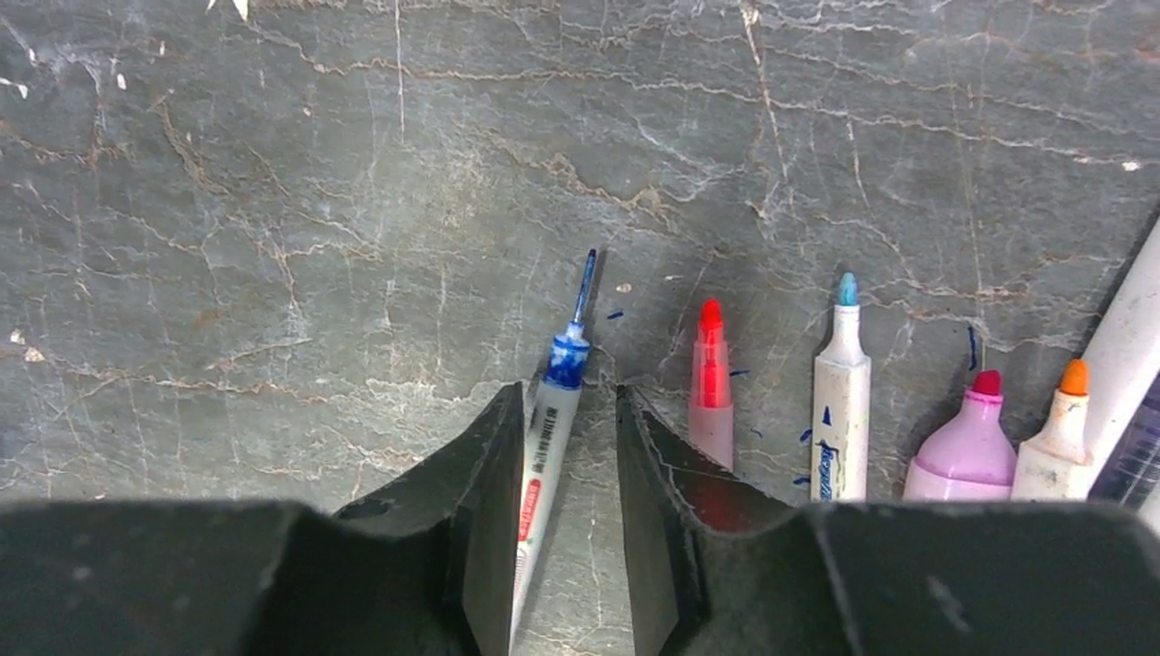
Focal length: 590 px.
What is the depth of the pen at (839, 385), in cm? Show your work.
Physical size ≈ 1.2 cm
Opposite edges: (815, 385), (869, 387)
Size in pixels = √((869 - 815)² + (387 - 385)²) = 54 px
Distance = focal length · physical size / size in pixels = 590 · 1.2 / 54 = 13.1 cm
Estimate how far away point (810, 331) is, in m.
0.146
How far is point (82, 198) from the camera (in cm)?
16.9
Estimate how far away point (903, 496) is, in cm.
15.1
